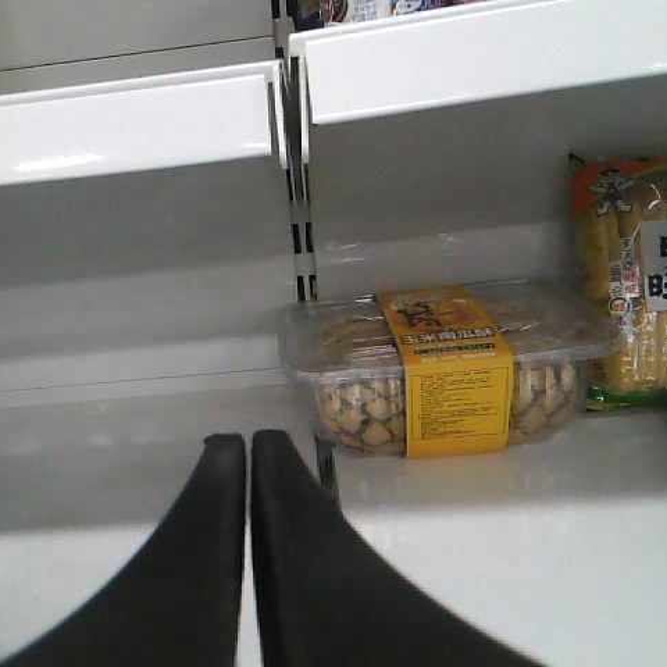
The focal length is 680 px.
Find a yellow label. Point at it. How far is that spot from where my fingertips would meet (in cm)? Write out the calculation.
Where the fingertips would meet: at (244, 479), depth ≈ 12.0 cm
Yellow label: at (443, 367), depth ≈ 46.7 cm
Ahead = object depth − fingertip depth = 46.7 − 12.0 = 34.7 cm
Right of the fingertips ≈ 13.6 cm
Down from the fingertips ≈ 1.0 cm
Total distance = √(ahead² + right² + down²) = √(34.7² + 13.6² + 1.0²) = 37.3 cm
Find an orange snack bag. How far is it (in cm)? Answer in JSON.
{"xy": [631, 298], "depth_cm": 52.9}
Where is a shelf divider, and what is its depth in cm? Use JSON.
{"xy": [298, 209], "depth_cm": 59.9}
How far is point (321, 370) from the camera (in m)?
0.48
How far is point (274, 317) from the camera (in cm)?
63.7
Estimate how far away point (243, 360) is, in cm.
65.4
